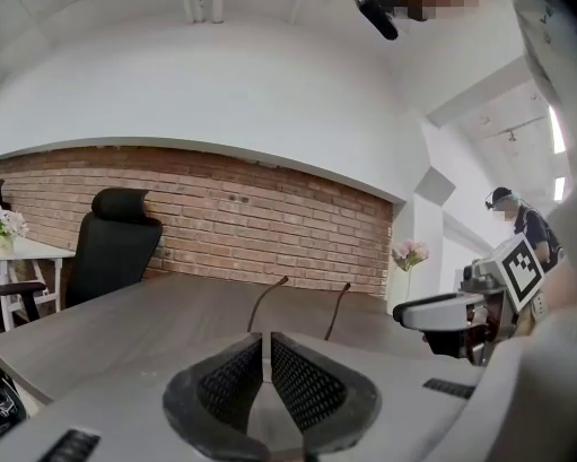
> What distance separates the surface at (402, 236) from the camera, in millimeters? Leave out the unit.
1133
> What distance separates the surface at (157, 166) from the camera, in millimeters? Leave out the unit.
791
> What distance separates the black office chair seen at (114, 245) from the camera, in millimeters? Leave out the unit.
566
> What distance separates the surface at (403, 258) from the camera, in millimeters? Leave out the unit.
606
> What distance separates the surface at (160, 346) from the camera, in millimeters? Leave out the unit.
196
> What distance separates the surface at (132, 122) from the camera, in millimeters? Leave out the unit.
642
